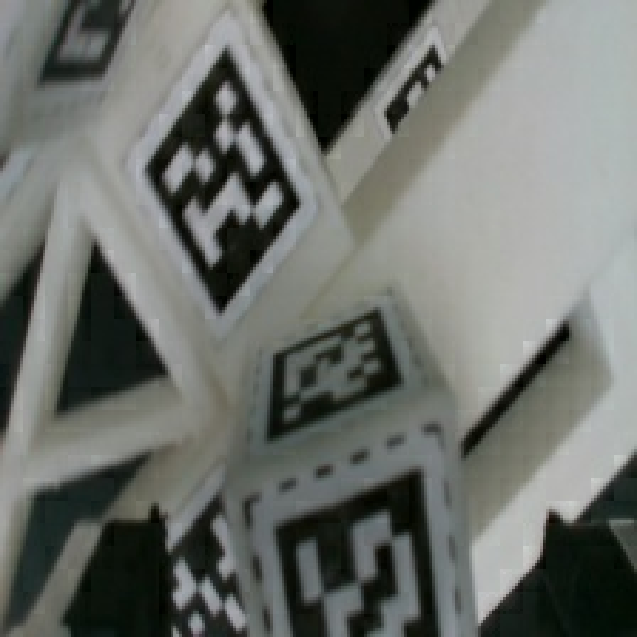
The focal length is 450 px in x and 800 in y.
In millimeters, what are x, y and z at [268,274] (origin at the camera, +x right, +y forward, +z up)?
(-10, 86, 4)

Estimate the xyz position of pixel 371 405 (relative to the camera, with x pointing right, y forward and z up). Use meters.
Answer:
(0.007, 0.063, -0.007)

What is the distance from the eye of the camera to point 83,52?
0.062 metres

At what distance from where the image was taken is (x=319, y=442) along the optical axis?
0.198 ft

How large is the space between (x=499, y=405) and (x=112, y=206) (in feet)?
0.562

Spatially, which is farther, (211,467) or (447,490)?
(211,467)

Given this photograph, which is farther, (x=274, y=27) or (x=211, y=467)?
(x=274, y=27)

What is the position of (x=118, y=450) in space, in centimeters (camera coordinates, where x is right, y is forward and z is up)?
(-4.5, 9.9, -1.7)

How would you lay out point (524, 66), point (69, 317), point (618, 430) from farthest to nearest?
1. point (618, 430)
2. point (69, 317)
3. point (524, 66)

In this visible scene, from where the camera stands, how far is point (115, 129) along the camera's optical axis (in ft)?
0.263

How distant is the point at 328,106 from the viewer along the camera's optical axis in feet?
0.586

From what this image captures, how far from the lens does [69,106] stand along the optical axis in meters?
0.065

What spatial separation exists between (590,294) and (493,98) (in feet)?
0.357

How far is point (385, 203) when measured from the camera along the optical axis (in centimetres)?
8.8

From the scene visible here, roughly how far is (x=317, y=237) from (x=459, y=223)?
0.088ft

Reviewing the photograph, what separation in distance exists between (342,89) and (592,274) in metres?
0.111

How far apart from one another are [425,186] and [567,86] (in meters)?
0.027

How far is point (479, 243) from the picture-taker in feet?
0.280

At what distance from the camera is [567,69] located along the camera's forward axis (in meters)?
0.081

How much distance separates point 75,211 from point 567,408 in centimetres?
17.7

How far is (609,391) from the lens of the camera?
17.1 centimetres

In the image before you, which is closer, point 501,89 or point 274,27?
point 501,89

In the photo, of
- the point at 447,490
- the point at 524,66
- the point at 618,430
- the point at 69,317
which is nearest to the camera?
the point at 447,490
